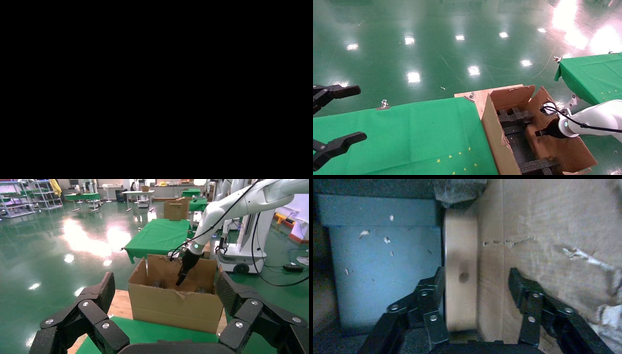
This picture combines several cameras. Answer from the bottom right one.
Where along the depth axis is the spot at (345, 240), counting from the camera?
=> Depth: 22.5 cm.
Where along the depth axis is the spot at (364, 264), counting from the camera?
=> Depth: 23.5 cm.
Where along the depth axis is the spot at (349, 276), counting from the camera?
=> Depth: 23.4 cm.
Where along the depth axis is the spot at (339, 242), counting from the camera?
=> Depth: 22.4 cm.
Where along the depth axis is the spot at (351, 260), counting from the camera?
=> Depth: 23.1 cm.
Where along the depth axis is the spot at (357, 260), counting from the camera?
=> Depth: 23.2 cm.
